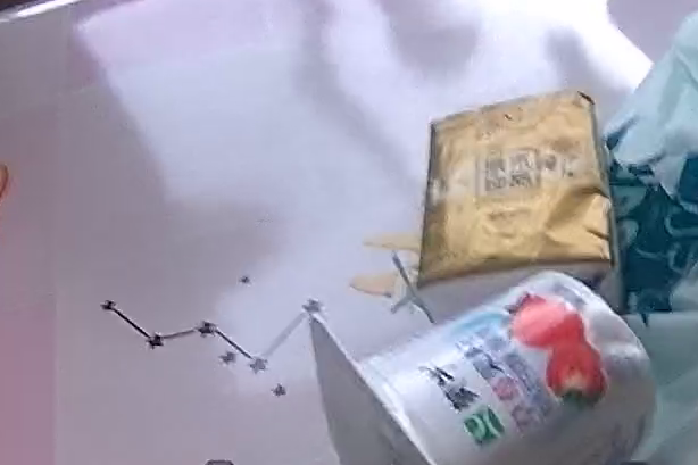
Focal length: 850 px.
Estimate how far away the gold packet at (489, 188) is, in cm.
23.8
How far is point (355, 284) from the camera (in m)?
0.26
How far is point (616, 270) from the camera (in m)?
0.21
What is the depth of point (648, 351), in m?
0.19
